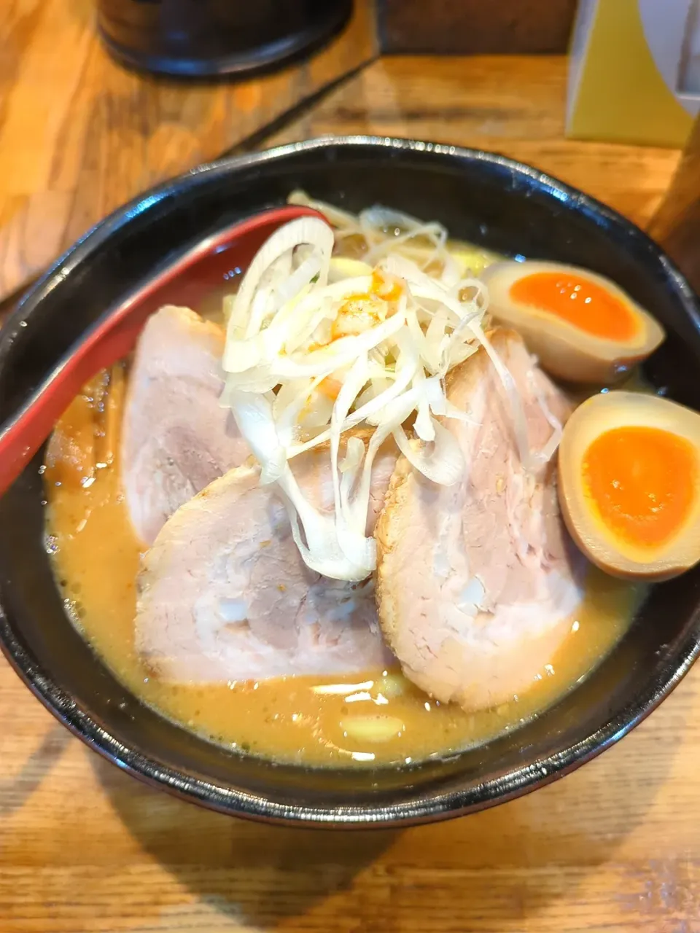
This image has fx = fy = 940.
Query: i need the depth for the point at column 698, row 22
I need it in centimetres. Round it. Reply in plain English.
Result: The point at column 698, row 22 lies at roughly 30 cm from the camera.
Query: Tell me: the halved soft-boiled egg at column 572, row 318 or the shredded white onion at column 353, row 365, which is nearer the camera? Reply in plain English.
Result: Weighing the halved soft-boiled egg at column 572, row 318 against the shredded white onion at column 353, row 365 for camera distance, the nearer is the shredded white onion.
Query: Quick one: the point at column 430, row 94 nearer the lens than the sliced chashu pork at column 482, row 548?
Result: no
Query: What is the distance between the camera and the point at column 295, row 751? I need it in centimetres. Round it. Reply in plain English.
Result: From the viewpoint of this photo, the point at column 295, row 751 is 23 cm away.
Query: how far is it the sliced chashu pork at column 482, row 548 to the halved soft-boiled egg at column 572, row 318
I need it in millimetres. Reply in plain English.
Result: The distance separating the sliced chashu pork at column 482, row 548 and the halved soft-boiled egg at column 572, row 318 is roughly 75 mm.
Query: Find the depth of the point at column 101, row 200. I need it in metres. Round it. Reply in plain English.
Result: Relative to the camera, the point at column 101, row 200 sits at a depth of 0.33 m.
